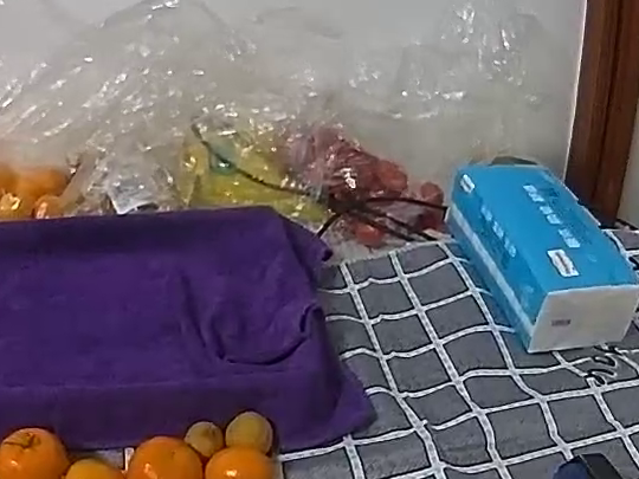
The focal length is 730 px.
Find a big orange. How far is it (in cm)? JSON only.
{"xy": [165, 468], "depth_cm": 36.7}
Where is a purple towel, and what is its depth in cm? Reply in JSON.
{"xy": [105, 330], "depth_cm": 50.5}
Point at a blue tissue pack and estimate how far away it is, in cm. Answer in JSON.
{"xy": [539, 256], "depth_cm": 45.8}
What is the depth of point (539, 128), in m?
0.753
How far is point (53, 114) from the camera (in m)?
0.640
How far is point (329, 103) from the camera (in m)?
0.664
